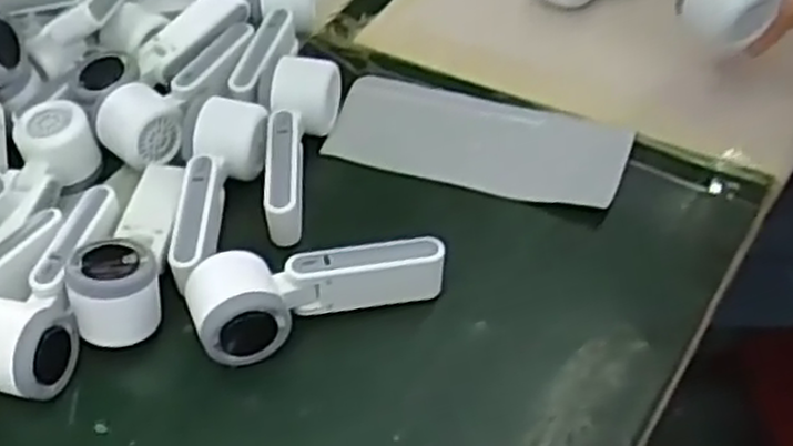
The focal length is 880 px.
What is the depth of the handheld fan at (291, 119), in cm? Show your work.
Edge pixels: (308, 57), (293, 246)
Physical span ≈ 14.2 cm
Span in pixels = √((308 − 293)² + (246 − 57)²) = 190 px
Distance from the camera = focal length × physical span ÷ span in pixels = 880 × 14.2 ÷ 190 = 65.8 cm
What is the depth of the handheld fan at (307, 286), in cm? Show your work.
Edge pixels: (188, 310), (441, 291)
Physical span ≈ 16.7 cm
Span in pixels = √((441 − 188)² + (310 − 291)²) = 254 px
Distance from the camera = focal length × physical span ÷ span in pixels = 880 × 16.7 ÷ 254 = 57.9 cm
